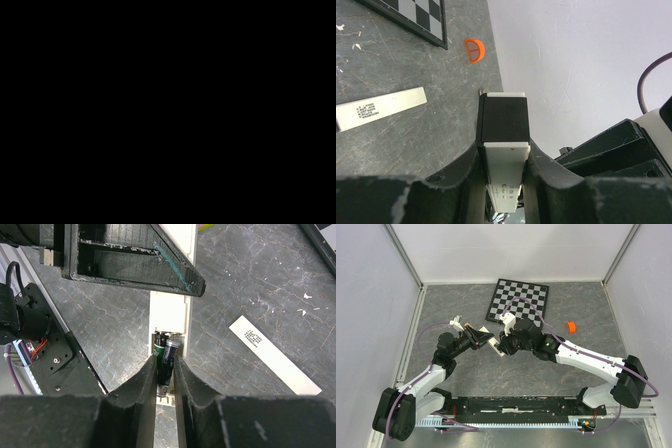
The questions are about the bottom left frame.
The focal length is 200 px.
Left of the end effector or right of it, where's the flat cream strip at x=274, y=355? Right, judging by the image.
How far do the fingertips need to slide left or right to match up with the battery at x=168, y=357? Around 2 millimetres to the right.
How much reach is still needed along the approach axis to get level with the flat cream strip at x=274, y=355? 84 millimetres.
